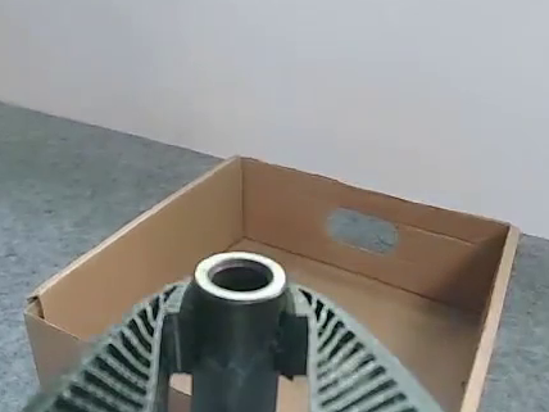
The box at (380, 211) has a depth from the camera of 36.3 centimetres.
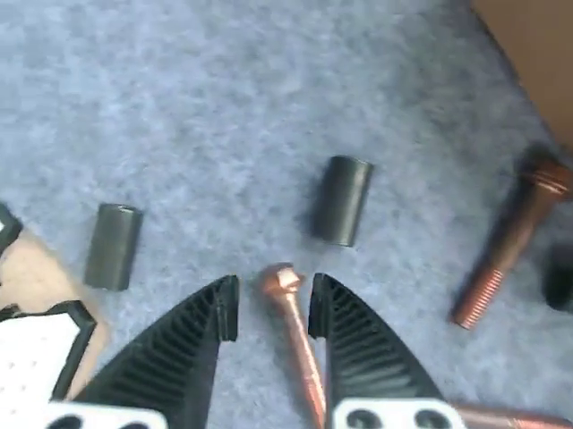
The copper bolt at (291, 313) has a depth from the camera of 17.2 centimetres.
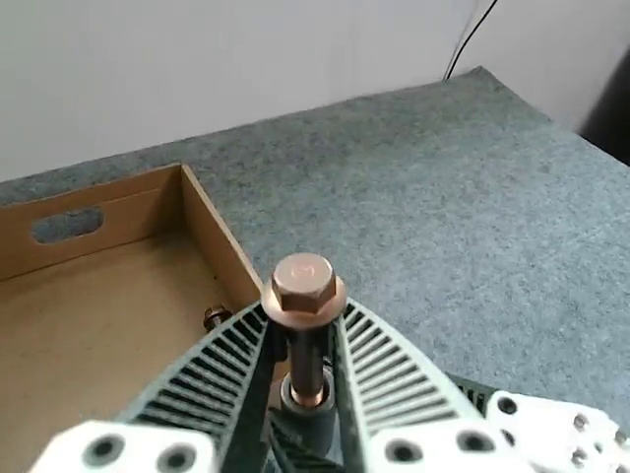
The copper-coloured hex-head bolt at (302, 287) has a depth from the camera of 10.6 centimetres.
